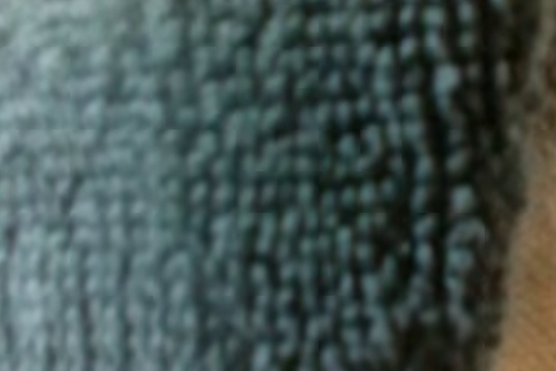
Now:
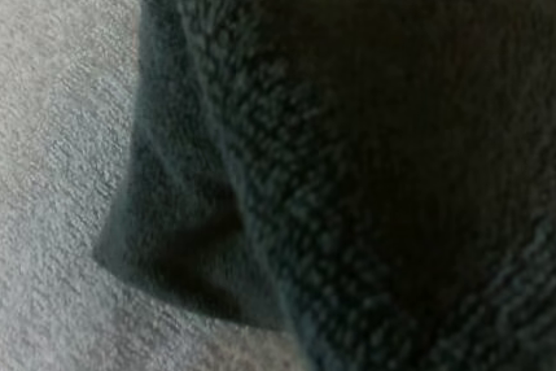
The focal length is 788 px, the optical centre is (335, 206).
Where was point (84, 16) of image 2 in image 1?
out of view
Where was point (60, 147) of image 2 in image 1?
out of view
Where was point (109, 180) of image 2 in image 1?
out of view
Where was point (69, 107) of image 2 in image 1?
out of view
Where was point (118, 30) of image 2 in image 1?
out of view
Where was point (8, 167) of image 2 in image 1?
out of view
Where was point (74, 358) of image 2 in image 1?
out of view
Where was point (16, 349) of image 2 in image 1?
out of view
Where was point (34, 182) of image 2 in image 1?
out of view
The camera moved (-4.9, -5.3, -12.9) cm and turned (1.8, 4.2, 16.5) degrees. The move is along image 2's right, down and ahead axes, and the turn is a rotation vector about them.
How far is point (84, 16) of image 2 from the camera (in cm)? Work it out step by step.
Match in image 1: out of view, so can't triangulate
Depth ≈ 28.4 cm
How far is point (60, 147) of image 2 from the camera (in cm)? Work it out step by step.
Match in image 1: out of view, so can't triangulate
Depth ≈ 29.6 cm
